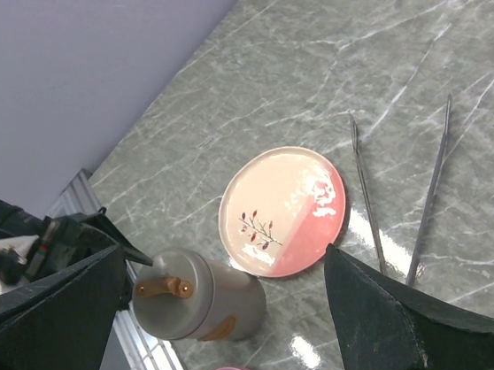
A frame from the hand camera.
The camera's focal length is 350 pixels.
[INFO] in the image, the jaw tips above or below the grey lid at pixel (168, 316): above
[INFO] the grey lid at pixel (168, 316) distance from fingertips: 26.8 cm
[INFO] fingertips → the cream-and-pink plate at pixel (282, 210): 39.6 cm
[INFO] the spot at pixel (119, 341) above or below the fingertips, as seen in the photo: below
